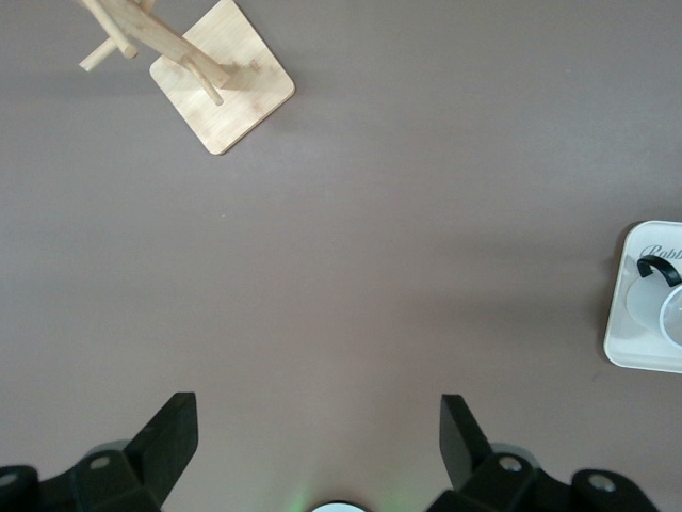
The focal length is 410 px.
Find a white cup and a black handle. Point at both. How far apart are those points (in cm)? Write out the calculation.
White cup: pixel (654, 296), depth ≈ 55.6 cm
Black handle: pixel (645, 261), depth ≈ 56.2 cm
Difference in the image plane ≈ 4.7 cm
Depth difference = 56.2 − 55.6 = 0.6 cm
Total distance = √(difference in the image plane² + depth difference²) = √(4.7² + 0.6²) = 4.7 cm
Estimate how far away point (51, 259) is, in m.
0.681
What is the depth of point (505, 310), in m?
0.628
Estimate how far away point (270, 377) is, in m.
0.681
